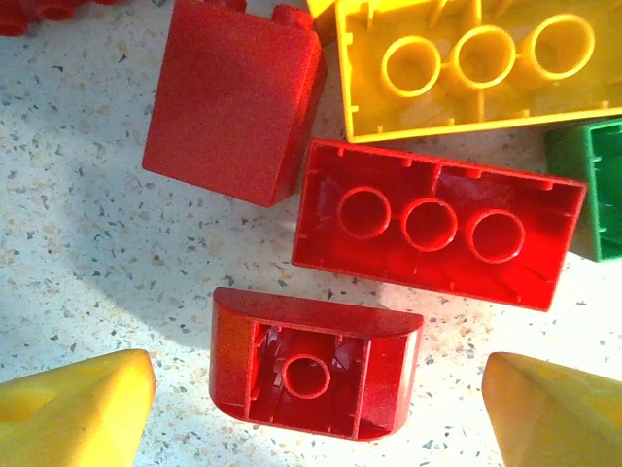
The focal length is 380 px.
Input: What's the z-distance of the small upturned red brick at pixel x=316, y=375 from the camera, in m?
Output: 0.105 m
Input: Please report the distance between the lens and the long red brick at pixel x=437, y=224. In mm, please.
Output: 93 mm
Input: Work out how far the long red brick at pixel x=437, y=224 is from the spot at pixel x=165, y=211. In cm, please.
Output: 8.3 cm
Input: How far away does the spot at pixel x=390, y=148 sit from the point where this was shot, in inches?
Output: 4.3 in
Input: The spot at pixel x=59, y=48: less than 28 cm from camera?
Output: yes
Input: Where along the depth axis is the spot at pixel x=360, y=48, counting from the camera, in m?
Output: 0.094 m
